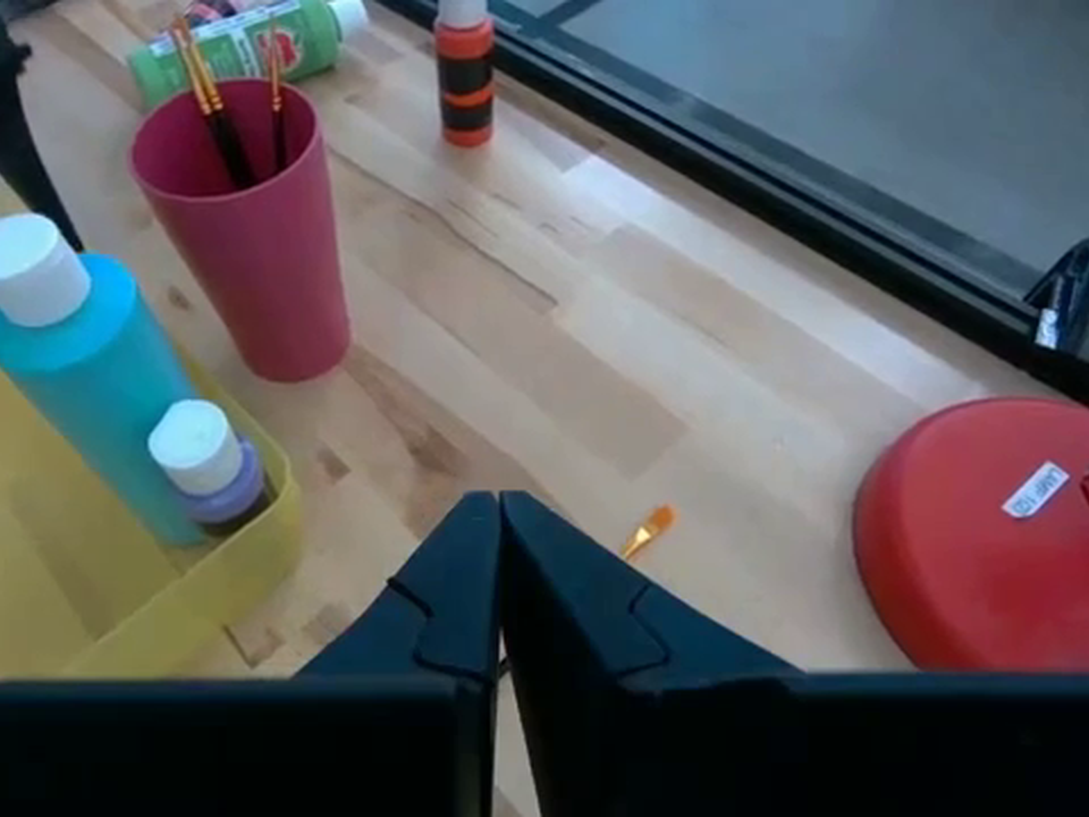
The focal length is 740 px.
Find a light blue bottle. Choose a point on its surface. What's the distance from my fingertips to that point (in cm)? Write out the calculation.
Where the fingertips would meet: pixel (511, 528), depth: about 10.9 cm
Light blue bottle: pixel (73, 339), depth: about 22.0 cm
Forward = object depth - fingertip depth = 22.0 - 10.9 = 11.1 cm
Right of the fingertips: about -12.0 cm
Down from the fingertips: about -3.7 cm
Total distance = sqrt(forward^2 + right^2 + down^2) = sqrt(11.1^2 + (-12.0)^2 + (-3.7)^2) = 16.8 cm
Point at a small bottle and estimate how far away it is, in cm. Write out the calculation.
Pixel: (205, 457)
Edge pixels: (176, 486), (246, 441)
Apparent span = sqrt((246 - 176)^2 + (486 - 441)^2) = 83 px
True span: about 2.8 cm
Distance = focal length * true span / apparent span = 740 * 2.8 / 83 = 25.0 cm
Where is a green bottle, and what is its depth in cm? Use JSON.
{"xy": [159, 64], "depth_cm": 46.8}
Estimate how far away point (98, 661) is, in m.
0.249
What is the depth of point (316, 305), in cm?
34.1
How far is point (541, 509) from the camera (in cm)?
10.0
